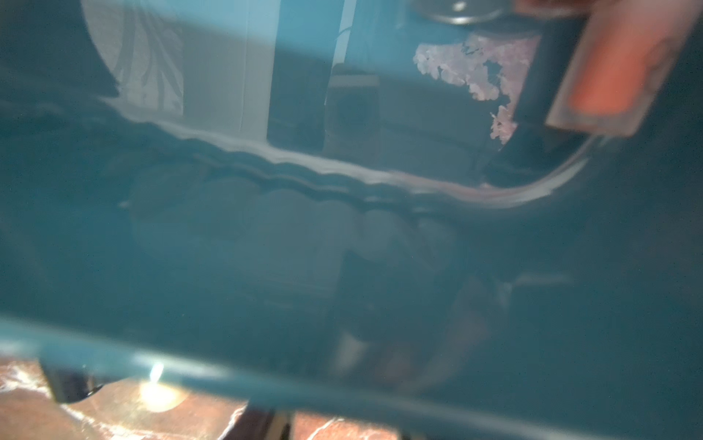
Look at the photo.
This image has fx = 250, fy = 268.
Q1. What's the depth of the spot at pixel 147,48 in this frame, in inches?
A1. 2.9 inches

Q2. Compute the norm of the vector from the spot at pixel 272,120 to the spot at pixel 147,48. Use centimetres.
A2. 4.1 centimetres

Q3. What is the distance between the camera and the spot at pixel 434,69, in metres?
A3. 0.070 metres

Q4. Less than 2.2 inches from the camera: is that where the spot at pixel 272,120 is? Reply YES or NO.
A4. NO

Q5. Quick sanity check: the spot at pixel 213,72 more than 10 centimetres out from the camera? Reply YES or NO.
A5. NO

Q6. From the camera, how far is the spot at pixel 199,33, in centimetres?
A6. 7.2 centimetres

